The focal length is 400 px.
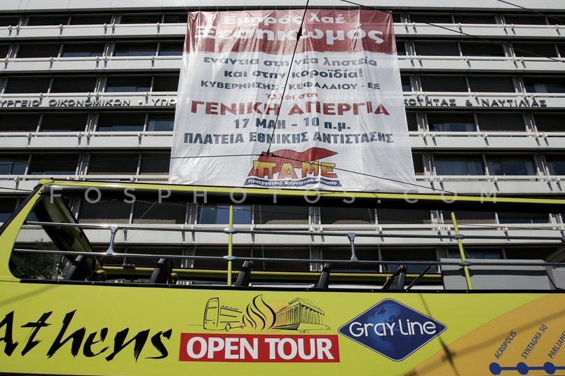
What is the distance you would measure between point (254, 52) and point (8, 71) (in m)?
17.2

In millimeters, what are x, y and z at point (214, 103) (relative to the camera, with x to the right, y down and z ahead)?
(-1739, -2137, 10237)

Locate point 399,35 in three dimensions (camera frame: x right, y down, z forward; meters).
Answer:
(6.43, -8.37, 22.33)

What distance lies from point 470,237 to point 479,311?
1103 mm

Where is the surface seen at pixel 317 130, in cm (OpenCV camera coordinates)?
(88, -144, 1013)

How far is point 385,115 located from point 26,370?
9356mm

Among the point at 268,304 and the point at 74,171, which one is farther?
the point at 74,171

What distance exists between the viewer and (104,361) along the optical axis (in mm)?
3737

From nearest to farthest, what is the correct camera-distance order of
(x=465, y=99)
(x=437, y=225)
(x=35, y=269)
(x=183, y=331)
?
(x=183, y=331), (x=35, y=269), (x=437, y=225), (x=465, y=99)

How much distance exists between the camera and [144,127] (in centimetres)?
2018

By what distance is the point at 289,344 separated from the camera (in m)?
4.02

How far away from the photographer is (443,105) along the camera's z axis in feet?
68.3

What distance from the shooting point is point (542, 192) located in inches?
752

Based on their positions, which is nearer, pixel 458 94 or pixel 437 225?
pixel 437 225

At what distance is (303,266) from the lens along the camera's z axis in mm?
17214

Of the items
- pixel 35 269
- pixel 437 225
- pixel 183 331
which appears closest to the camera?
pixel 183 331

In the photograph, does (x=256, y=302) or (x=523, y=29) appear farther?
(x=523, y=29)

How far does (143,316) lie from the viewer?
158 inches

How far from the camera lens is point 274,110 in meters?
10.4

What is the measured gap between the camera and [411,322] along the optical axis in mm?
4308

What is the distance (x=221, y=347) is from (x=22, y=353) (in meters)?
1.85

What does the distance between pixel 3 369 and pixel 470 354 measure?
4531 millimetres

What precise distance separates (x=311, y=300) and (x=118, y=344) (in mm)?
1975
